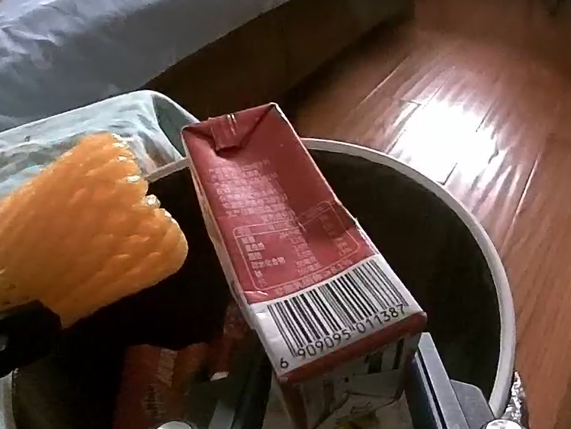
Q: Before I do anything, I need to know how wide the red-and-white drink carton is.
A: 3.3 cm
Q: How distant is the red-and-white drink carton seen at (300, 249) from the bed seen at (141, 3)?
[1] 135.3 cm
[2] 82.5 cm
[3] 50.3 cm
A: 2
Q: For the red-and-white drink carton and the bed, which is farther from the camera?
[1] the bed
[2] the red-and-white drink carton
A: 1
